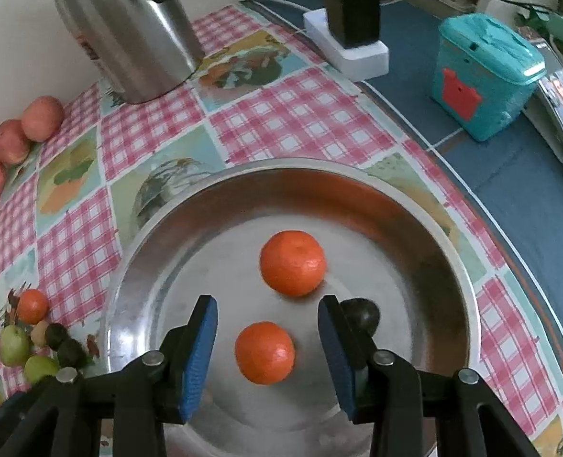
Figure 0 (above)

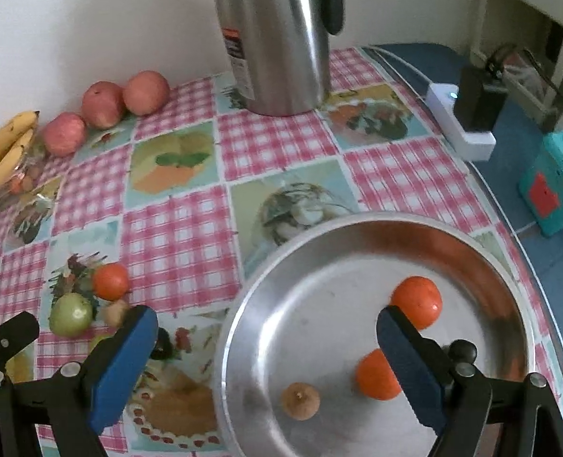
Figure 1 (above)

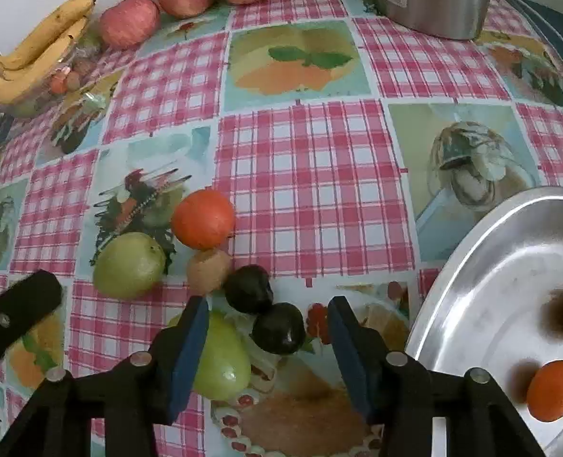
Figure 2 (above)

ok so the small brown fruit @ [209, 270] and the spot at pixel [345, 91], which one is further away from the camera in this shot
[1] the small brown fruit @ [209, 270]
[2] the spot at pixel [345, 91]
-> 2
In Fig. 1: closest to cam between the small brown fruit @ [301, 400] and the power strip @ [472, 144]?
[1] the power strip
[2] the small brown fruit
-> 2
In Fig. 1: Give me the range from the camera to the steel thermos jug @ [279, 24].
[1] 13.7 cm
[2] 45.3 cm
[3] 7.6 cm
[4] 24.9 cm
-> 4
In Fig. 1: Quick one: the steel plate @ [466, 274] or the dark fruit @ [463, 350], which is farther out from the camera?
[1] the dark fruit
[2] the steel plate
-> 2
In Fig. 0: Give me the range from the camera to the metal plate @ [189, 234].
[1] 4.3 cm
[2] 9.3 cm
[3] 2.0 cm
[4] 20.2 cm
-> 4
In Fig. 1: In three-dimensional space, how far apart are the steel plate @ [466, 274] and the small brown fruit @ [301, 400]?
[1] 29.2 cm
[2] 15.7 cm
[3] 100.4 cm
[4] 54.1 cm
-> 2
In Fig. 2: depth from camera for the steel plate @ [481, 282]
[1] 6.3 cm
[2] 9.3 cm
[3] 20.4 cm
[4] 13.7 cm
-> 4
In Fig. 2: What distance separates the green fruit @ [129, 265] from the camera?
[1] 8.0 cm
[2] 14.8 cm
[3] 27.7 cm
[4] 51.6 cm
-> 2
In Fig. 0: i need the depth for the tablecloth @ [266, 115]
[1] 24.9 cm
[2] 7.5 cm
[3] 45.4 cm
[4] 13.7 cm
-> 1
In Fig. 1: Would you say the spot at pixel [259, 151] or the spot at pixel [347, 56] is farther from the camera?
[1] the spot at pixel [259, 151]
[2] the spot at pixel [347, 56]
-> 2
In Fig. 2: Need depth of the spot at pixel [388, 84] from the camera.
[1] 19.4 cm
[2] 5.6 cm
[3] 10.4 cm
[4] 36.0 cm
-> 1
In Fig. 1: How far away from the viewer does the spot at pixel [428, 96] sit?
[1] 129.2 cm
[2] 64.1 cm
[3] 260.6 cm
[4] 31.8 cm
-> 4
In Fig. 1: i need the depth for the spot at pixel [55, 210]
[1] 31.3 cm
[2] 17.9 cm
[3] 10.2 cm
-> 1
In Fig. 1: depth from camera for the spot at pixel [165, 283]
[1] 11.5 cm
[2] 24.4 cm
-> 2
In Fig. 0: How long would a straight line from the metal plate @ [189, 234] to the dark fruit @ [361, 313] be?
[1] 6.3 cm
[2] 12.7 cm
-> 2
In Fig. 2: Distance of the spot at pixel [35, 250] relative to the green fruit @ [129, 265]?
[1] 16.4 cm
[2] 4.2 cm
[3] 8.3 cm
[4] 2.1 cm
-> 1
